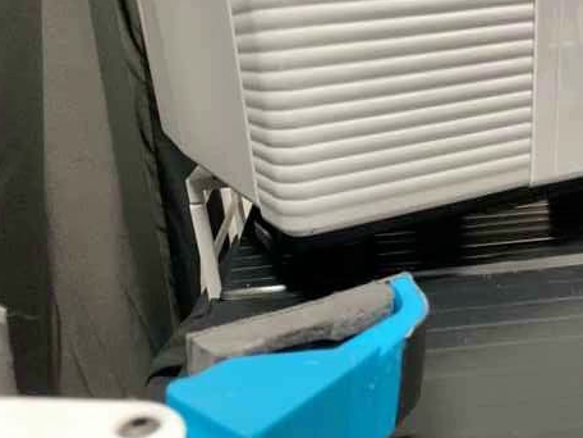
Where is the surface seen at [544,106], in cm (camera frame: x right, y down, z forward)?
(10.7, -4.7, 23.8)

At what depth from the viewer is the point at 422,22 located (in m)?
0.211

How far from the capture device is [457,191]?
9.44 inches

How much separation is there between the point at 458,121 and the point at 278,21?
0.083m

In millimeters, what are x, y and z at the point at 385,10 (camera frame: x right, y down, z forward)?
(34, -75, 206)

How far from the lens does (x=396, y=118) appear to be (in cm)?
22.1

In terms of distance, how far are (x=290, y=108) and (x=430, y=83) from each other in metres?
0.056

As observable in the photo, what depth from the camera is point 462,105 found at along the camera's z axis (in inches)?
8.92

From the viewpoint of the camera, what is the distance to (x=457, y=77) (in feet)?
0.729

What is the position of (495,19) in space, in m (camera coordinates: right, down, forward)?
(0.079, -0.077, 0.219)

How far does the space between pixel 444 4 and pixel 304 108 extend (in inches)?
2.55

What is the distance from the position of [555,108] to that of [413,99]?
68mm

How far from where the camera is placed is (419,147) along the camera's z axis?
0.227m

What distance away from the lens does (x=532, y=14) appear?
0.222 meters

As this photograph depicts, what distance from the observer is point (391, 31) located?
209 mm

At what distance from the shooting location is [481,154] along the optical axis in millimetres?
237
